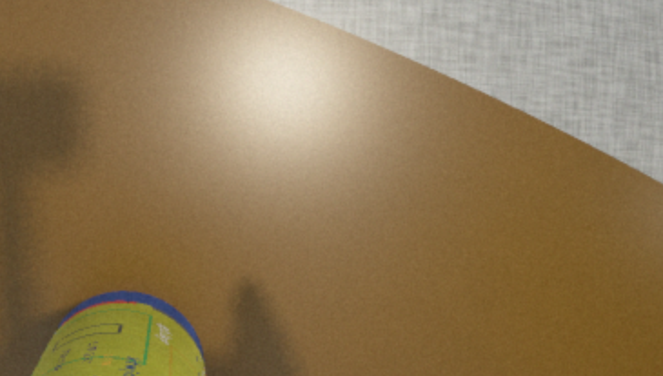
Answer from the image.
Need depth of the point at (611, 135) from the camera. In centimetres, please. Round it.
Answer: The point at (611, 135) sits about 32 cm away.
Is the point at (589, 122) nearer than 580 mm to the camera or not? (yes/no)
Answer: yes
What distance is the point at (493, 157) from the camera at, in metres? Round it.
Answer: The point at (493, 157) sits about 0.31 m away.
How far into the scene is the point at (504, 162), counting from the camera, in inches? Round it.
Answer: It's 12 in away.
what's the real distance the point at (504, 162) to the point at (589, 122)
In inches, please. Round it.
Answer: The distance is about 2 in.
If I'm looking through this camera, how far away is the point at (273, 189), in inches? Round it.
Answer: About 11 in.
